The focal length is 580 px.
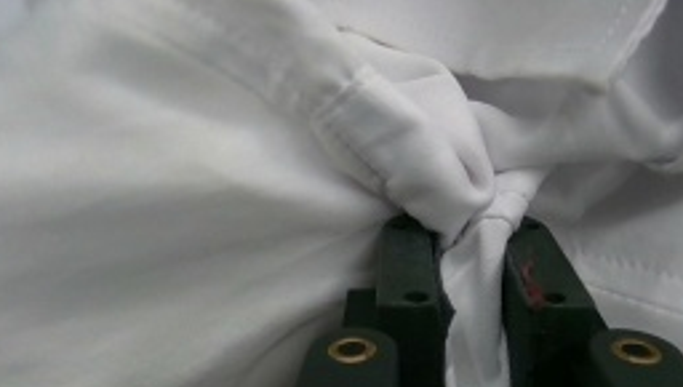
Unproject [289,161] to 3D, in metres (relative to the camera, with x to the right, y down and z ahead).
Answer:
(-0.008, -0.005, 0.101)

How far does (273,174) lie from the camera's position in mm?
99

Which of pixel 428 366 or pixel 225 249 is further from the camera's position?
pixel 225 249

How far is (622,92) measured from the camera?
3.87 inches

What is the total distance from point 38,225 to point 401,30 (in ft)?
0.239

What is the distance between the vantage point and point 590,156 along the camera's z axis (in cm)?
10.3

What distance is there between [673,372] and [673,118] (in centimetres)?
5.5

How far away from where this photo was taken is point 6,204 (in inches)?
4.06

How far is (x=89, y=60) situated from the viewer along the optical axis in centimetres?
10.7

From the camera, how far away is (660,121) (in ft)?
0.323

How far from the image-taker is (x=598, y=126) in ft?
0.325

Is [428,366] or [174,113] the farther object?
[174,113]

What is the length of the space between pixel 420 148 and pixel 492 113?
0.065 ft

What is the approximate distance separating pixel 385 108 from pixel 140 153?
42 millimetres

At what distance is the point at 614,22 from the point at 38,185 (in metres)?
0.101

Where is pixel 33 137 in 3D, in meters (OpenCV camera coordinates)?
(-0.052, -0.009, 0.106)

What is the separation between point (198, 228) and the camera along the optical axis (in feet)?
0.326

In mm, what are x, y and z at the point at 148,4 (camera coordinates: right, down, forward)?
(-33, -33, 106)

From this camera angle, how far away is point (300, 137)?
103 mm

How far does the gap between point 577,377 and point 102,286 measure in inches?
3.06

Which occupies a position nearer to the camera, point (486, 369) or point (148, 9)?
point (486, 369)
